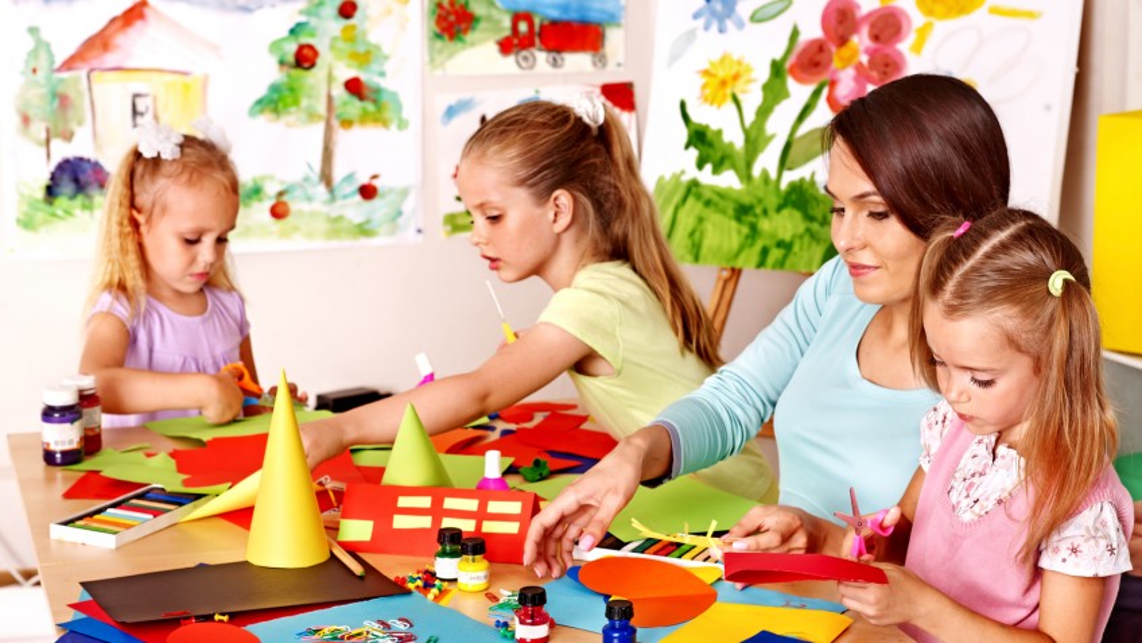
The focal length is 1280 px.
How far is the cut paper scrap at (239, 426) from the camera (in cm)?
192.8
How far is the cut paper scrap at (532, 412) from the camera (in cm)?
209.2
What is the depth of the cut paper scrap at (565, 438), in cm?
189.2
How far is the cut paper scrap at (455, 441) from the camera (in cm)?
186.6
